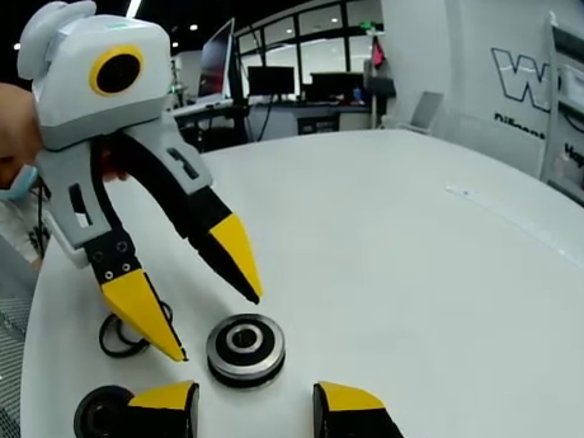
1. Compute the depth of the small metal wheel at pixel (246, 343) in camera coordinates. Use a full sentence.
Seen from the camera, the small metal wheel at pixel (246, 343) lies at a depth of 13.4 centimetres.
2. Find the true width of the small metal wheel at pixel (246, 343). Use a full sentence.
The small metal wheel at pixel (246, 343) is approximately 4.0 centimetres in width.
